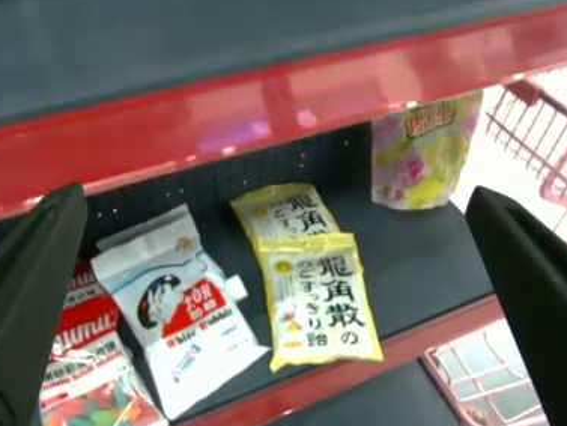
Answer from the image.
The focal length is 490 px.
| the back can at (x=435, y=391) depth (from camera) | Back can not found |
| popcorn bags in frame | No |
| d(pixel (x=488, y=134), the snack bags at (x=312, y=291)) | 0.39 m |
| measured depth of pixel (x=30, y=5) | 0.30 m |
